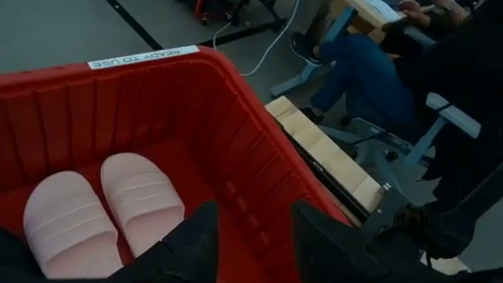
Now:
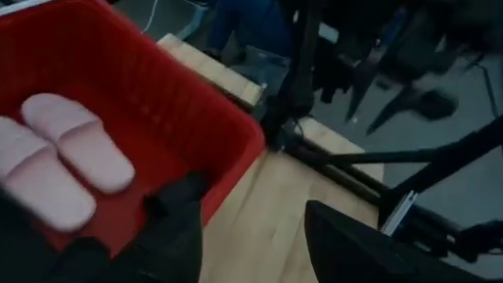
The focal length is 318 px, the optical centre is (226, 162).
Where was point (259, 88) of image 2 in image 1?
[379, 188]
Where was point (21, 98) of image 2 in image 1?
[106, 153]
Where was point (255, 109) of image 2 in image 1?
[371, 217]
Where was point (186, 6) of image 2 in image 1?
[297, 58]
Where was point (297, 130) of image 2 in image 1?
[423, 261]
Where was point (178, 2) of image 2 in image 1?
[290, 53]
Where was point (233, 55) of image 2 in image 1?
[336, 118]
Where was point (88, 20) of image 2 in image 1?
[205, 82]
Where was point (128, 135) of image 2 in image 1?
hidden
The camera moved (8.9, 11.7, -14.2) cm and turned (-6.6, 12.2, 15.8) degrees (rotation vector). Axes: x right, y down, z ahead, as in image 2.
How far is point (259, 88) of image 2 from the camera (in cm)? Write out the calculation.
In image 1: (379, 188)
Lens distortion: small
Without the rotation = (379, 188) rotated by (6.6, -12.2, -15.8) degrees = (300, 120)
Parallax in x = 300 - 259 = 41 px
Pixels from centre = 300 - 226 = 74 px
Depth = (focal length · move right - pixels from centre · move ahead) / parallax = (318 · 8.9 - 74 · (-14.2)) / 41 = (2830.2 - (-1050.8)) / 41 = 3881 / 41 = 94.7 cm
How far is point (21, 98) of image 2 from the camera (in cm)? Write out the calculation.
In image 1: (106, 153)
Lens distortion: small
Without the rotation = (106, 153) rotated by (6.6, -12.2, -15.8) degrees = (18, 160)
Parallax in y = 160 - 98 = 62 px
Pixels from centre = 160 - 162 = -2 px
Depth = (focal length · move down - pixels from centre · move ahead) / parallax = (318 · 11.7 - (-2) · (-14.2)) / 62 = (3720.6 - 28.4) / 62 = 3692.2 / 62 = 59.6 cm
